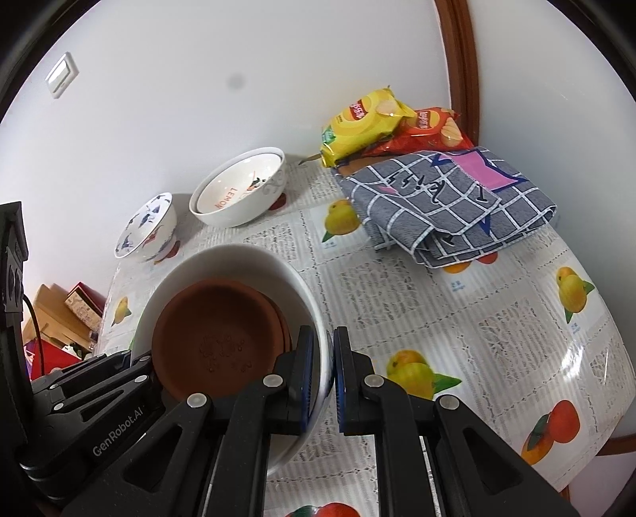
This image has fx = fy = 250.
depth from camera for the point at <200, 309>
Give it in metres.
About 0.121 m

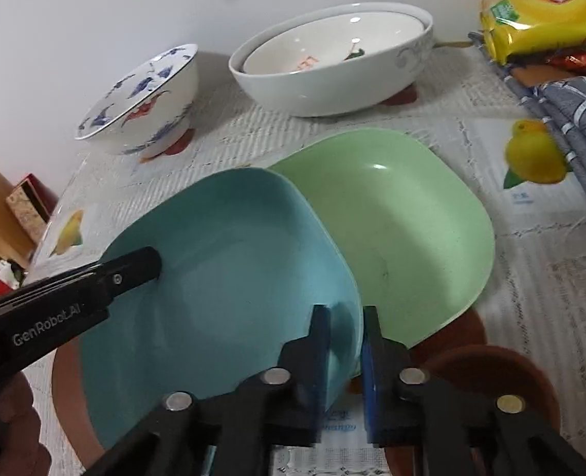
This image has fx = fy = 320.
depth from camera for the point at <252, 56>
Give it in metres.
About 0.292 m

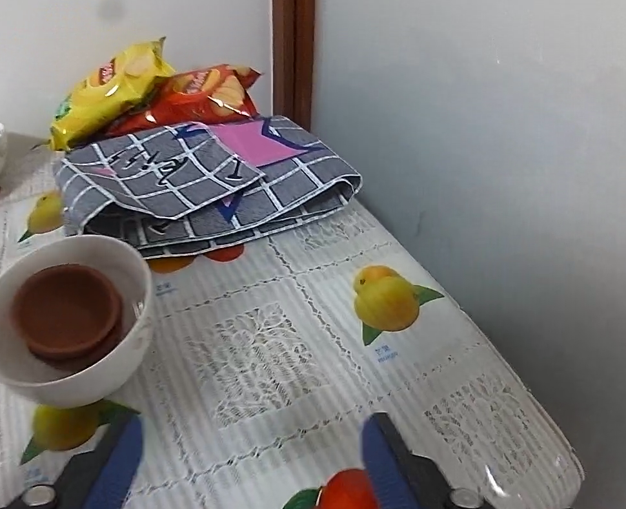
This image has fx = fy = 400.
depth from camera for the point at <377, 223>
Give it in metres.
About 0.378 m

